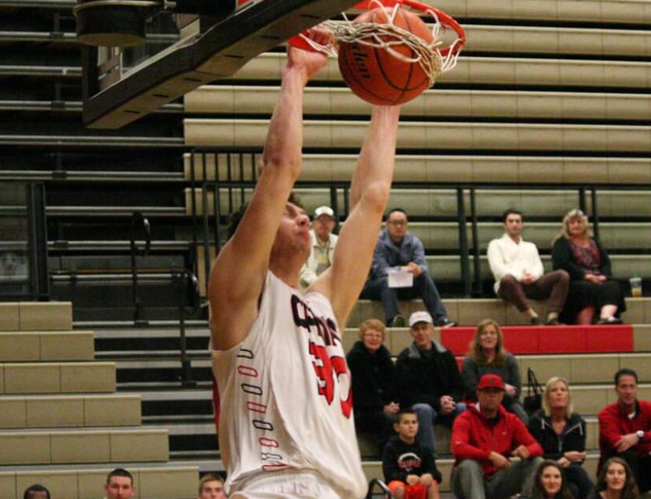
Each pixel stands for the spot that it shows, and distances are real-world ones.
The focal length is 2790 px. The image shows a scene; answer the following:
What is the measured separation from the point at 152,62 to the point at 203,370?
1185 cm

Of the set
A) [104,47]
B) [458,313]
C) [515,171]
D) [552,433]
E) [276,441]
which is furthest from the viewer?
[515,171]

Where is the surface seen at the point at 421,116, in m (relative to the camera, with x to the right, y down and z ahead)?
(0.93, -1.28, 26.81)

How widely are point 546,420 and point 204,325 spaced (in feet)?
13.6

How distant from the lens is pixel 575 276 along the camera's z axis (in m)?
22.0

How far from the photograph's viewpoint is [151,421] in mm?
19539

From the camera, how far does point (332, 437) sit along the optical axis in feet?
25.2

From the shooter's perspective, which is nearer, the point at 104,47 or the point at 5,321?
the point at 104,47

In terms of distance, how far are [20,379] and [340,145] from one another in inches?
300

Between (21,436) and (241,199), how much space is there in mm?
5086

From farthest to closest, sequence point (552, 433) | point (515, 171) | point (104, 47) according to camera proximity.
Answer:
point (515, 171), point (552, 433), point (104, 47)

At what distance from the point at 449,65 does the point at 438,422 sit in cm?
1038

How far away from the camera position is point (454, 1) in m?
26.9

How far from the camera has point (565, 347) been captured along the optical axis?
845 inches

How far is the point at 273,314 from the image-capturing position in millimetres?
7774

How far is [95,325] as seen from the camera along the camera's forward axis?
72.2 feet

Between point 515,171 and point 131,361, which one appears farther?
point 515,171

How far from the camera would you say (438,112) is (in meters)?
26.8

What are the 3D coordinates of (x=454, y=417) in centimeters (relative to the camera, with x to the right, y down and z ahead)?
(88, 115, 1898)

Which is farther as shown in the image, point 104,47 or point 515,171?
point 515,171

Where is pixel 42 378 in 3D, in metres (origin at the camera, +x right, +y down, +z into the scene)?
(-1.95, 0.89, 19.22)

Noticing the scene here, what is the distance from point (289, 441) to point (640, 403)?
1111cm

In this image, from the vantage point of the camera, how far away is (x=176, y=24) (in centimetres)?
878
